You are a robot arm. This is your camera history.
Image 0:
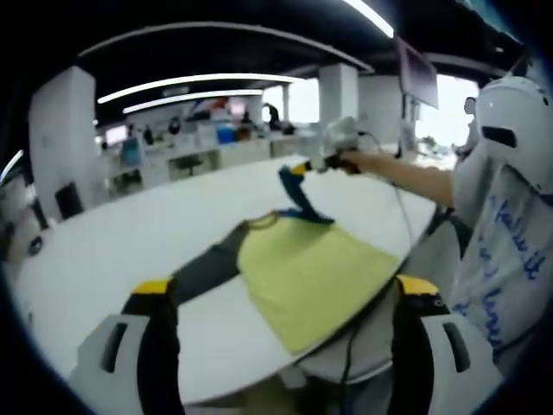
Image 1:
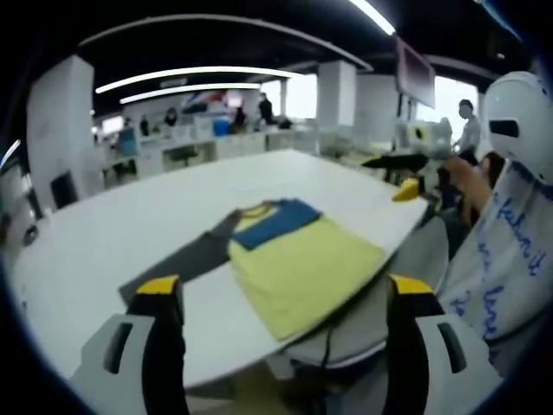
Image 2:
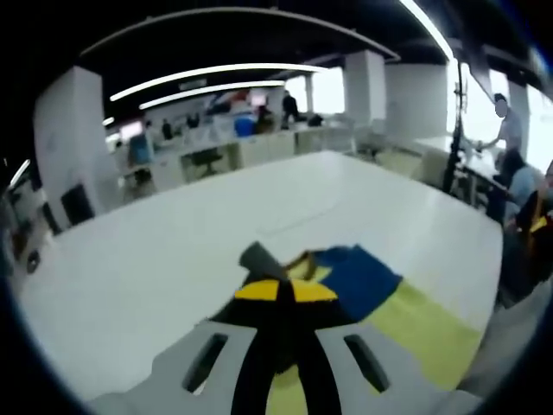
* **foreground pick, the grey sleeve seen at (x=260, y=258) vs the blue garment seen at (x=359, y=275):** The grey sleeve
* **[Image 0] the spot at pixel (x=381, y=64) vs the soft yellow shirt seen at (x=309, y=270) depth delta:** 300 centimeters
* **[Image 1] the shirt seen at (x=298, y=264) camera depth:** 42 centimeters
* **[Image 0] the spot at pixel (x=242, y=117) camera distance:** 506 centimeters
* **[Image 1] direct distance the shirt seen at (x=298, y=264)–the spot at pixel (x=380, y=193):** 61 centimeters
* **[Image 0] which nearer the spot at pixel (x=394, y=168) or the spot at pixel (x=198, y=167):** The spot at pixel (x=394, y=168)
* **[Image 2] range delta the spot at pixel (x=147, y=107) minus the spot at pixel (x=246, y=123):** 223 centimeters
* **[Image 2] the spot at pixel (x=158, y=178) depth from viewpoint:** 184 centimeters
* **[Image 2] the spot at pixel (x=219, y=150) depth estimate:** 309 centimeters
